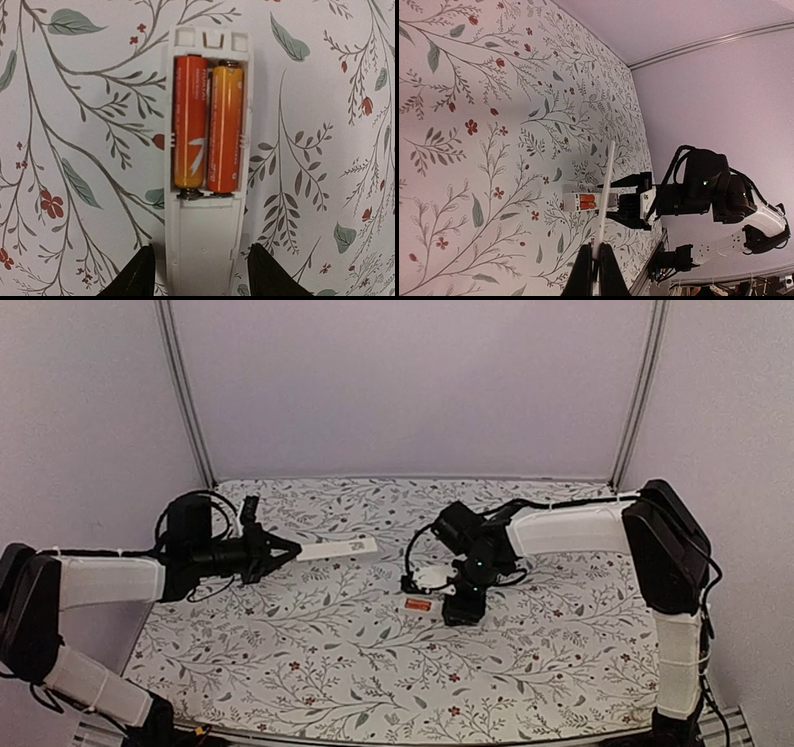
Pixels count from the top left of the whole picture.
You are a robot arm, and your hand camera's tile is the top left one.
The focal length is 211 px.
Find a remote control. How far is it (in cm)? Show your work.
Position in the image: (206, 247)
Opposite edges: (165, 160), (248, 163)
Apparent span = √((248 - 165)² + (163 - 160)²) = 83 px
True span ≈ 2.9 cm
Distance = focal length × true span / apparent span = 211 × 2.9 / 83 = 7.4 cm
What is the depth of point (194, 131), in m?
0.066
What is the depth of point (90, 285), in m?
0.095
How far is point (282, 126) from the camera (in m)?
0.094
